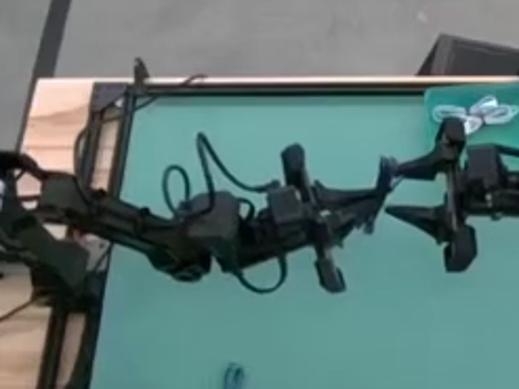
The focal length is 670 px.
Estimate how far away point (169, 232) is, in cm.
80.5
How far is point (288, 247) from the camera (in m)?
0.81
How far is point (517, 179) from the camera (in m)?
0.79
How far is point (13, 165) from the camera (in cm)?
72.5
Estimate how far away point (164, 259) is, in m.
0.81
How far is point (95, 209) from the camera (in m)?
0.73
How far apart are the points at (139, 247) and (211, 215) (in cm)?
11.0
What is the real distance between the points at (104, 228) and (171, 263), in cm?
10.2
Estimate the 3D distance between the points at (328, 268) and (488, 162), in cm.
21.7
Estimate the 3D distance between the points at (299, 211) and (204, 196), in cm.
10.9
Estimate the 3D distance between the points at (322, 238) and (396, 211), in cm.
9.6
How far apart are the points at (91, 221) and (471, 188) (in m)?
0.42
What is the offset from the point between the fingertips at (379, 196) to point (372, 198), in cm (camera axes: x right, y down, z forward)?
-0.8, 0.2, -0.6
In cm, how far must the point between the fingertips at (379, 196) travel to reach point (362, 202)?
2.3
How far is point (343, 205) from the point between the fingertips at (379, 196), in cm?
4.6
